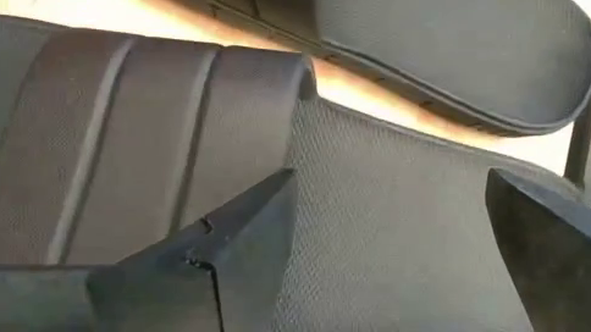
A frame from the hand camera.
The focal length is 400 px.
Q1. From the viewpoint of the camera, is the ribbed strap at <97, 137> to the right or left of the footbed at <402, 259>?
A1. left

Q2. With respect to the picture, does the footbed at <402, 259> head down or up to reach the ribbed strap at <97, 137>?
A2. up

